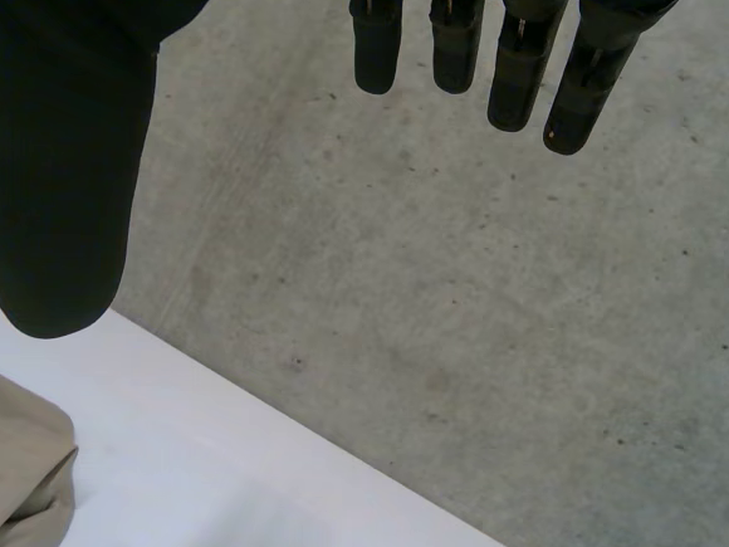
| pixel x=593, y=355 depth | 660 millimetres |
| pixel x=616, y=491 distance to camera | 674 millimetres |
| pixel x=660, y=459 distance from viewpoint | 662 millimetres |
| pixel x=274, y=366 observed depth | 718 millimetres |
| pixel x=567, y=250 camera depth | 651 millimetres |
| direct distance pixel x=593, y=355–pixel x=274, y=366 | 438 millimetres |
